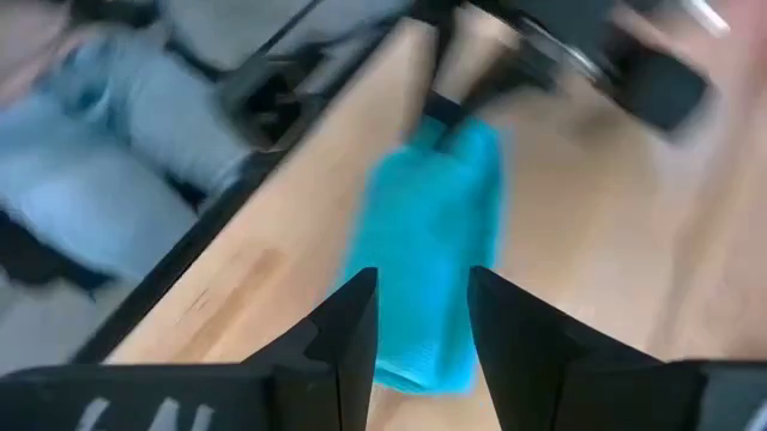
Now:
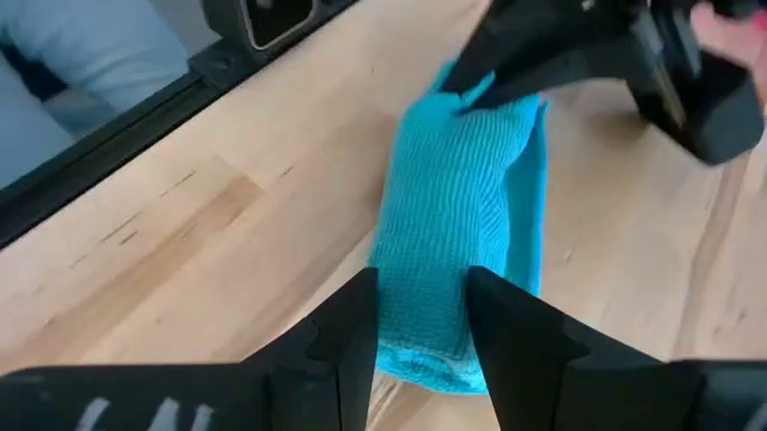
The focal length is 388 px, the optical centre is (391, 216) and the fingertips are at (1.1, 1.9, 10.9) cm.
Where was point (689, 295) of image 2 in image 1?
[674, 280]
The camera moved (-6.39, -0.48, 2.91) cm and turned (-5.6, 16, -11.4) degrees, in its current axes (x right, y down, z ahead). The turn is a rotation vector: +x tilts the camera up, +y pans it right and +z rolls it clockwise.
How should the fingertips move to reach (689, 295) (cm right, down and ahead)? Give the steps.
Match in image 1: (674, 280)
Lens distortion: small
Without the rotation = (674, 280) rotated by (5.6, -16, 11.4) degrees = (519, 272)
Disparity in x = 519 - 689 = -170 px
Pixels from centre = 519 - 391 = 128 px
Depth = (focal length × move right - pixels from centre × move ahead) / disparity = (388 × (-6.39) - 128 × 2.91) / (-170) = (-2479.32 - 372.48) / (-170) = -2851.8 / (-170) = 16.8 cm
Right of the camera ≈ 13.1 cm
Down from the camera ≈ 3.4 cm
Offset = (right, down, depth) - fingertips = (13.1, 3.4, 16.8) - (1.1, 1.9, 10.9) = (12.0, 1.5, 5.9) cm
Between the fingers? no
